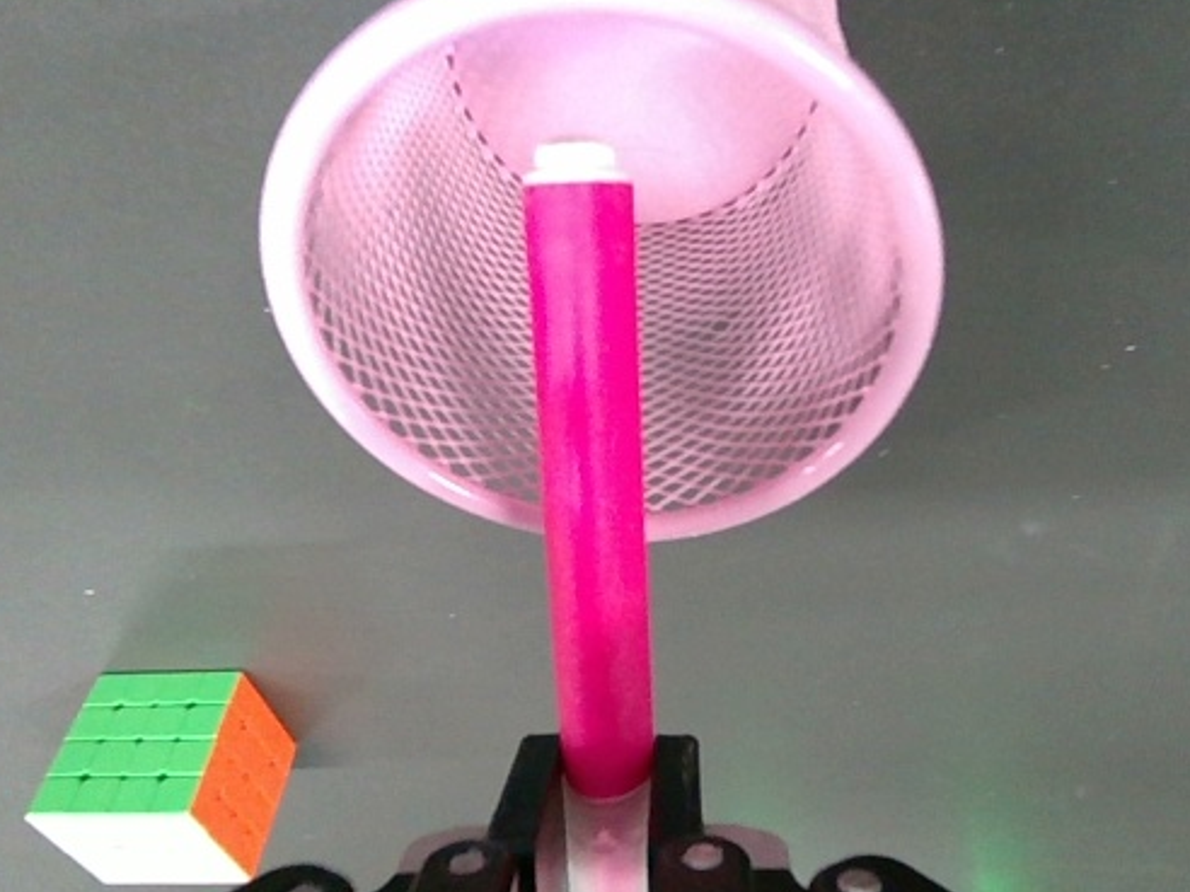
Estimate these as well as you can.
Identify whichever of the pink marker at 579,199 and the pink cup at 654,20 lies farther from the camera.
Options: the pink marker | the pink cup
the pink marker
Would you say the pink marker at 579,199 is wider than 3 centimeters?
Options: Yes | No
No
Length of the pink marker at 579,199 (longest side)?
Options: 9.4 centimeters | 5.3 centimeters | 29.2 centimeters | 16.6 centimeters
9.4 centimeters
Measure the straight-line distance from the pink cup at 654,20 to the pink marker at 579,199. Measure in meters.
0.026 meters
